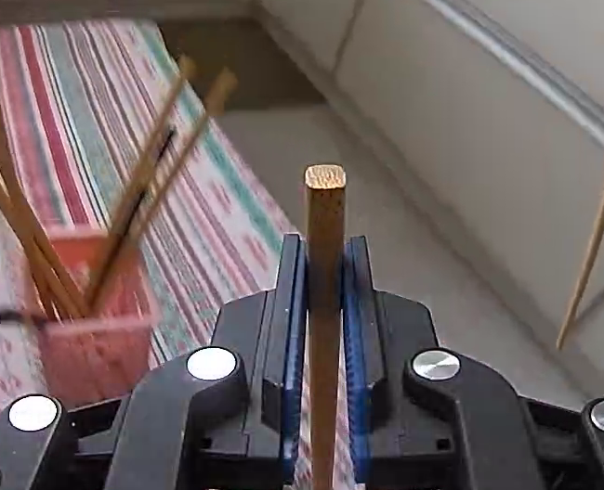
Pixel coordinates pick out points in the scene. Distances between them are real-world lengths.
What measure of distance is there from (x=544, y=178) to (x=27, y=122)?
74.1 centimetres

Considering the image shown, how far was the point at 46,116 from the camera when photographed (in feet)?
1.723

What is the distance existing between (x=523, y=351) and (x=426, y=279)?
8.45 inches

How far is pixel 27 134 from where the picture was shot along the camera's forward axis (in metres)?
0.500

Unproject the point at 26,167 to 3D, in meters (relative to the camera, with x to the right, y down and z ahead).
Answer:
(-0.250, -0.060, 0.475)

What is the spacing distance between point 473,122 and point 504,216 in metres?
0.173

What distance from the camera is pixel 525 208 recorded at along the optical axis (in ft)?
2.954

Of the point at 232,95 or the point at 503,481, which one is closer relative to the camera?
the point at 503,481

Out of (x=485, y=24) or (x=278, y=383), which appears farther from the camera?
(x=485, y=24)

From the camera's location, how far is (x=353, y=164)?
115.5 cm

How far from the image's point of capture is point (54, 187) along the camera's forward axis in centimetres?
47.1

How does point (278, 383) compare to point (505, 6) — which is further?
point (505, 6)

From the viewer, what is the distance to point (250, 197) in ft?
1.782

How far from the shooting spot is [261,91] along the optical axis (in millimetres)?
1245

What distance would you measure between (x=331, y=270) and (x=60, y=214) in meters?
0.405

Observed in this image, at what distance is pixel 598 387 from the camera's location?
2.813 ft

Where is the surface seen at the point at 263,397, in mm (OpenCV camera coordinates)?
(-6, 23, 82)

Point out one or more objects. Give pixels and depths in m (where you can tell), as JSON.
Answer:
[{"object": "darker chopstick", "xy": [324, 343], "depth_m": 0.116}, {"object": "pink holder", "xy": [97, 325]}]
